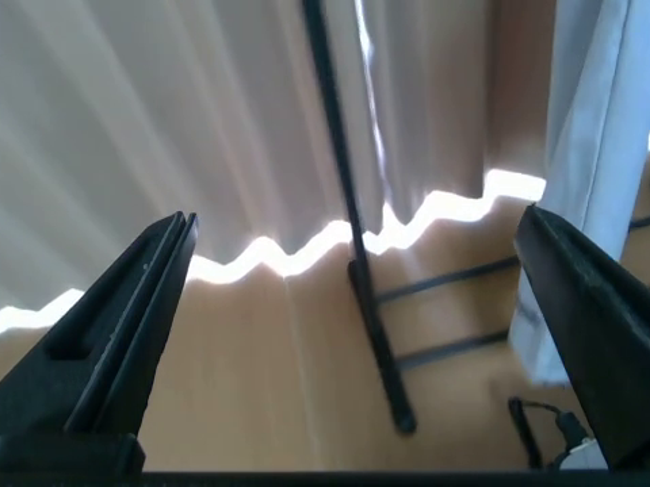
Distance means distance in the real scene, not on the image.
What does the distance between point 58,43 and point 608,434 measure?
780 millimetres

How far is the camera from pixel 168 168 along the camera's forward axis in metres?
0.825

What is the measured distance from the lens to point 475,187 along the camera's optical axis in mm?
1039

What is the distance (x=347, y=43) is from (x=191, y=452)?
81.4cm

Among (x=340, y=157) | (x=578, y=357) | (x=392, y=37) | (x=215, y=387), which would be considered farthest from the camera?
(x=215, y=387)

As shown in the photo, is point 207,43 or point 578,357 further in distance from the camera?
point 207,43

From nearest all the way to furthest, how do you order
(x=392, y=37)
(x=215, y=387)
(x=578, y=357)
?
(x=578, y=357) → (x=392, y=37) → (x=215, y=387)

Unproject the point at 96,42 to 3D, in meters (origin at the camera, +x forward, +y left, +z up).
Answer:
(0.646, 0.337, 0.297)

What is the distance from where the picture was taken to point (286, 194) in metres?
0.918

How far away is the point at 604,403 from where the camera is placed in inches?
4.97

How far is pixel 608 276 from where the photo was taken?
0.446 feet

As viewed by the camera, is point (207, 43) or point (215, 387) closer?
point (207, 43)

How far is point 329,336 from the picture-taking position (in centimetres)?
95.6

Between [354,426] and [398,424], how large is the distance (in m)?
0.086

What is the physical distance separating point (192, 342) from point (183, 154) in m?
0.445

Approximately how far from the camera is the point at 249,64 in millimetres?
706

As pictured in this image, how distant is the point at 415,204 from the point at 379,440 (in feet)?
1.731

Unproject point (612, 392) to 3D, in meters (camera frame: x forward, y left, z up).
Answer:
(0.124, -0.081, -0.042)

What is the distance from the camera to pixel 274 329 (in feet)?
3.252

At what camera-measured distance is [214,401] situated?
0.921 meters

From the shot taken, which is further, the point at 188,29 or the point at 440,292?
the point at 440,292

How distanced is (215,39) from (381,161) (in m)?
0.391

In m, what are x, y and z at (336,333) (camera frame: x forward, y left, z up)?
(0.957, -0.023, -0.195)
